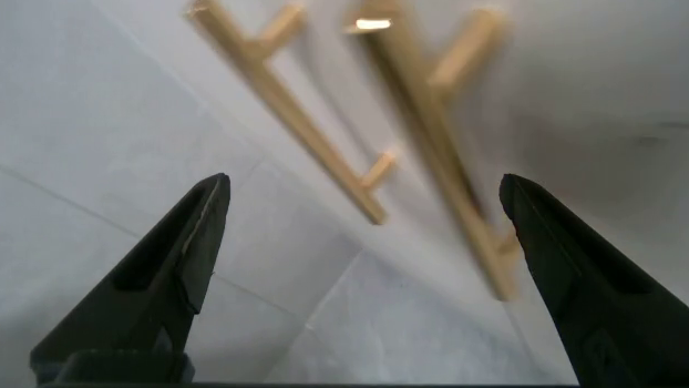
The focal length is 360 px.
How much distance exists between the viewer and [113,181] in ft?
1.61

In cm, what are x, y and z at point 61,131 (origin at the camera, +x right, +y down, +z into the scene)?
(-34.6, -7.6, 43.4)

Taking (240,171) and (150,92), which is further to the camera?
(240,171)

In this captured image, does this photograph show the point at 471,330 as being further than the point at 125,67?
Yes

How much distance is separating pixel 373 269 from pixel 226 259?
34.5cm

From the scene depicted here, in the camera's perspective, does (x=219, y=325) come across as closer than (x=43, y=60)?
No

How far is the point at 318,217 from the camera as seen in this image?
75.3 cm

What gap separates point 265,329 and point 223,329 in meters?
0.10

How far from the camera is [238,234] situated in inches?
25.56

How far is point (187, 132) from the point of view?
523 mm

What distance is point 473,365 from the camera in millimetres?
654

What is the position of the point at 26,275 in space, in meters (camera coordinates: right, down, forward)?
(-0.424, 0.109, 0.473)

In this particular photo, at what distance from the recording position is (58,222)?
1.541ft

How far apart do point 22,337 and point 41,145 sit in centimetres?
28.7

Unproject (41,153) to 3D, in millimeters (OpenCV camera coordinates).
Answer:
(-368, -49, 431)

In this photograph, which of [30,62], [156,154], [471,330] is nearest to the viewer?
[30,62]

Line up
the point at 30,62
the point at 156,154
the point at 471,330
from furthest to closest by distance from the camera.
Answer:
the point at 471,330 → the point at 156,154 → the point at 30,62

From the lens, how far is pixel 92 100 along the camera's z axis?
1.441 ft

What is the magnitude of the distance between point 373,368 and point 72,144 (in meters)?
0.65

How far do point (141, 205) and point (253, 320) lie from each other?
35.7cm

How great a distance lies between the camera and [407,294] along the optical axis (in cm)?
78.0

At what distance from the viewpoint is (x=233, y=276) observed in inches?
26.74

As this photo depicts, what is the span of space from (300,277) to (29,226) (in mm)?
477
